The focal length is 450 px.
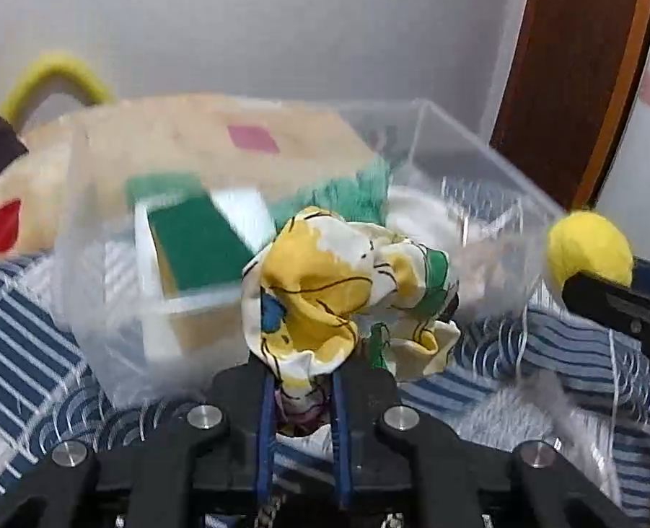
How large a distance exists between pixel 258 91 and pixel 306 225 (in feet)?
5.30

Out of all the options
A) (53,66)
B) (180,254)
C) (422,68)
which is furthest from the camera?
(422,68)

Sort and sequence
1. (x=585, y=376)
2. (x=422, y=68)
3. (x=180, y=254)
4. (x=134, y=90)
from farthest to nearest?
(x=422, y=68) → (x=134, y=90) → (x=585, y=376) → (x=180, y=254)

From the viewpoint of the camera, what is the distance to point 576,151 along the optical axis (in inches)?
69.80

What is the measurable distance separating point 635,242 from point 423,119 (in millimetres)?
1187

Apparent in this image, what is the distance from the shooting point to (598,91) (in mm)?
1589

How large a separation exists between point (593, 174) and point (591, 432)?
124.5 centimetres

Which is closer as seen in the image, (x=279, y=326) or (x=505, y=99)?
(x=279, y=326)

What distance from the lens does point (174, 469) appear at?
0.07m

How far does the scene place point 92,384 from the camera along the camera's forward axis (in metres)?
0.19

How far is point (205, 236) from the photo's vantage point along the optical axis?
0.619ft

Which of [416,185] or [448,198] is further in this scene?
[416,185]

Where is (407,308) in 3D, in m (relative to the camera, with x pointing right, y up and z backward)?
(0.023, -0.013, -0.123)

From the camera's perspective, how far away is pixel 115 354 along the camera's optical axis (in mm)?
156

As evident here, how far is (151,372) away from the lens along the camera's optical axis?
0.565 feet

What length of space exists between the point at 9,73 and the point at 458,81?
1.96 meters

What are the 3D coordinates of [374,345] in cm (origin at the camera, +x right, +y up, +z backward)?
(1.3, -2.2, -12.0)

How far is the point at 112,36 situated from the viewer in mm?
1176

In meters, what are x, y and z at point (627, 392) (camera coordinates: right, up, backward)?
(0.198, -0.089, -0.233)

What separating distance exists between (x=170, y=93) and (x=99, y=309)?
1.48 meters

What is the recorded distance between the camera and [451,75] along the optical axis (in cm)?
195.8

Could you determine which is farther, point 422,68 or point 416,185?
point 422,68

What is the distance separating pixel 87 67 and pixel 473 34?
5.637 ft
